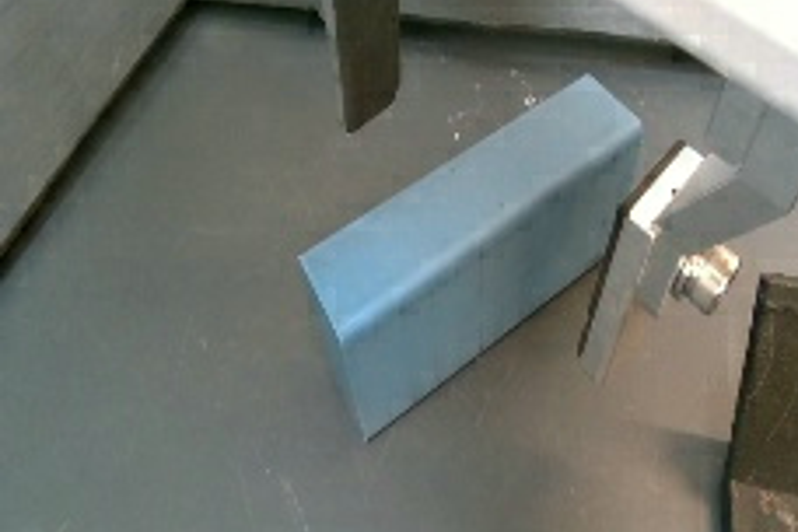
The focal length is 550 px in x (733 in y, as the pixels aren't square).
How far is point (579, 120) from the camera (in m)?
0.16
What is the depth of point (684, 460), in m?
0.15
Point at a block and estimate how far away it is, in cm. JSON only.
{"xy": [425, 281], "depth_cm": 13.8}
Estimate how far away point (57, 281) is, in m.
0.20
